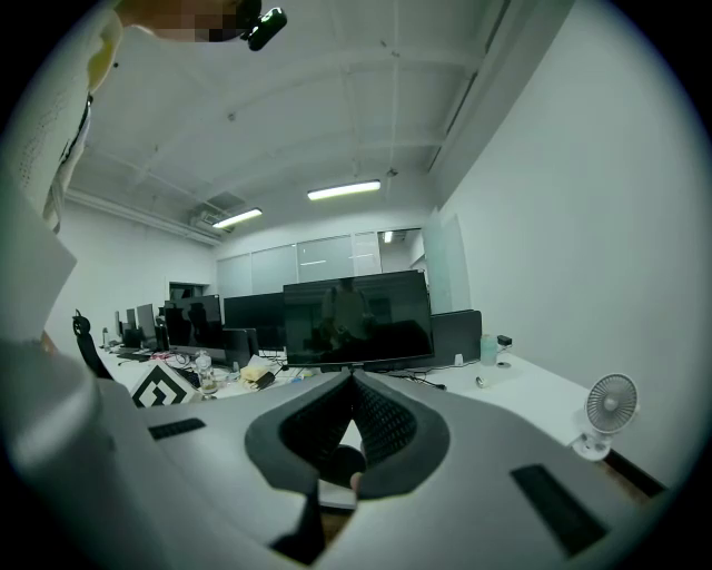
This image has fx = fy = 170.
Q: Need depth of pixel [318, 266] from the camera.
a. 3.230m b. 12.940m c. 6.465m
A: a
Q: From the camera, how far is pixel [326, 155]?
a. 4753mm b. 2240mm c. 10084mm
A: b
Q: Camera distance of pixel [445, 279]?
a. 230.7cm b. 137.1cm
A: a
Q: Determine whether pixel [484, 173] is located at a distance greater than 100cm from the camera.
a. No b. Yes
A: b
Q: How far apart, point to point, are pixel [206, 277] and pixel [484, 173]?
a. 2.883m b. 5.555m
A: b
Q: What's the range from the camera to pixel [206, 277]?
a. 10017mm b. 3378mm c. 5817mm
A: b
